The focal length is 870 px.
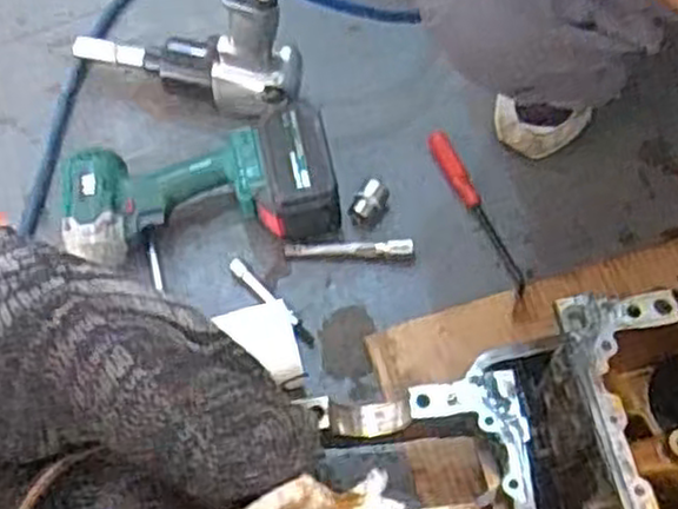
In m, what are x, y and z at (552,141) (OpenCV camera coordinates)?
(0.226, -0.119, 0.907)

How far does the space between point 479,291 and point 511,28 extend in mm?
329

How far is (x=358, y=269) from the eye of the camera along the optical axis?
2.843 ft

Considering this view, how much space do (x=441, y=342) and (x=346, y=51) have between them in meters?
0.40

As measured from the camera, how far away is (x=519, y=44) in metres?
0.58

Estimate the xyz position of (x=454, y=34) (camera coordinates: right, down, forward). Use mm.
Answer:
(80, -152, 595)

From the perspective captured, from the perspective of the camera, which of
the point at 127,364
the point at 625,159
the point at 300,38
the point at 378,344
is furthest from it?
the point at 300,38

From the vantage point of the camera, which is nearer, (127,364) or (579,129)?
(127,364)

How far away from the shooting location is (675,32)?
882mm

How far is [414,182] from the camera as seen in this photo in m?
0.90

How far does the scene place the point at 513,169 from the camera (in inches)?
36.33

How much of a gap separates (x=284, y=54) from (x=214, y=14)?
16.3cm

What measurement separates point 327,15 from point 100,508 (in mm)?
889

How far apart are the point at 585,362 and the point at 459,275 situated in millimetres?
288

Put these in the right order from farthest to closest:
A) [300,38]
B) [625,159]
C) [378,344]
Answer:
[300,38]
[625,159]
[378,344]

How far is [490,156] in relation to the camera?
0.92 metres

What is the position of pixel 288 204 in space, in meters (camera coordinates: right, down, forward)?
(-0.047, -0.047, 0.828)

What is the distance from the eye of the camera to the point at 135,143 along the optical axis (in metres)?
0.97

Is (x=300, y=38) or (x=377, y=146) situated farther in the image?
(x=300, y=38)

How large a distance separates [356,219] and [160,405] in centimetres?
69.9

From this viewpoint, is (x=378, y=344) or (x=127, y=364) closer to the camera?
(x=127, y=364)

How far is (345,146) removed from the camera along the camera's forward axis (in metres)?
0.94

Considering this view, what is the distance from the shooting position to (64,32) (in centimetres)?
103.5
